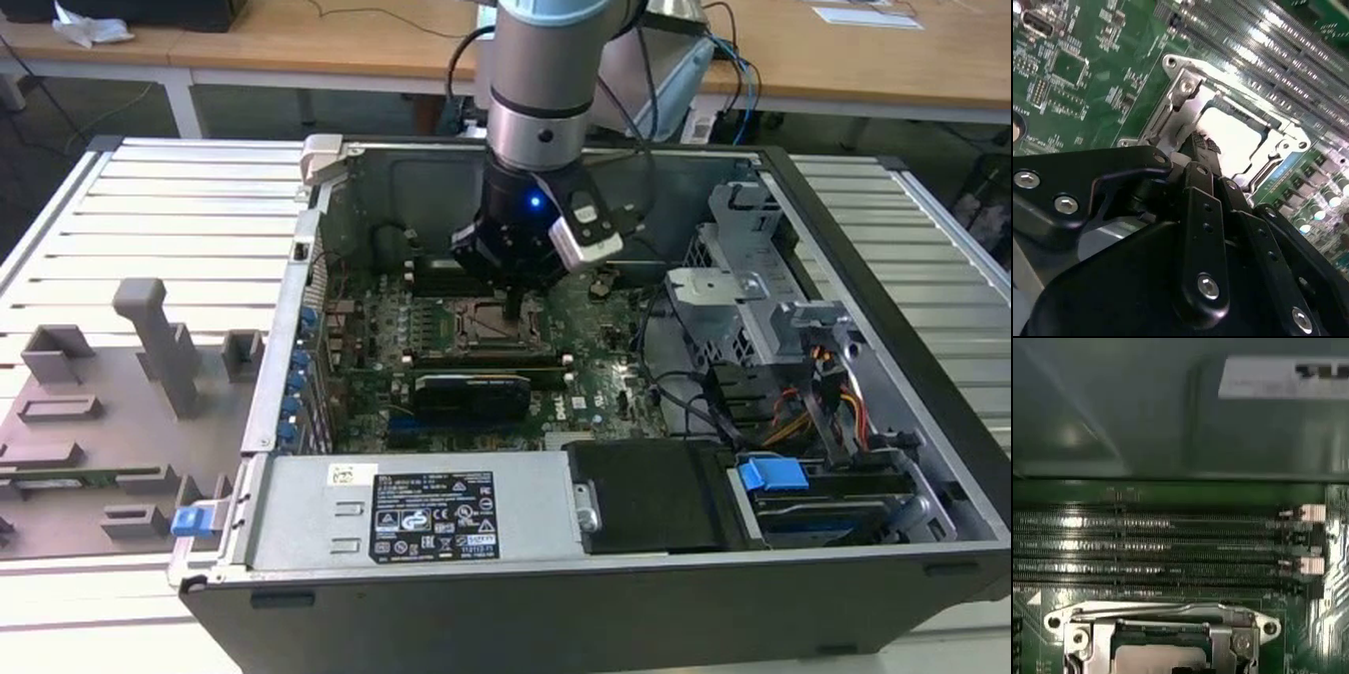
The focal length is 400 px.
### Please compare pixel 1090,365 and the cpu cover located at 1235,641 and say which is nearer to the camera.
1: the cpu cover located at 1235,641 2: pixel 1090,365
2

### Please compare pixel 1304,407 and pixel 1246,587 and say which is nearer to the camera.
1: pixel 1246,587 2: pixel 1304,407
2

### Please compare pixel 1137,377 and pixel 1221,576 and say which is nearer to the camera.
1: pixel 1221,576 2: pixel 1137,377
2

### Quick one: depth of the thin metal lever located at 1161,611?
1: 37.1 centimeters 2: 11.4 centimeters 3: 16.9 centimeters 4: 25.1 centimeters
3

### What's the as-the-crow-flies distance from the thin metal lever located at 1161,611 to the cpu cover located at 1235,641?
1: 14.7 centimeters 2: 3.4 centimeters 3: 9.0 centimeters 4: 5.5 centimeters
2

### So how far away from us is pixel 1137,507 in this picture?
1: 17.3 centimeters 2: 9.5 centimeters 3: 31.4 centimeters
1

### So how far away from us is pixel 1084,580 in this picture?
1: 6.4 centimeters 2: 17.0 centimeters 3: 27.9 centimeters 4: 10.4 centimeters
2

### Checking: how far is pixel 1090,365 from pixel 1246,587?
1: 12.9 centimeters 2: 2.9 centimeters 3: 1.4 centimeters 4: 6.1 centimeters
1

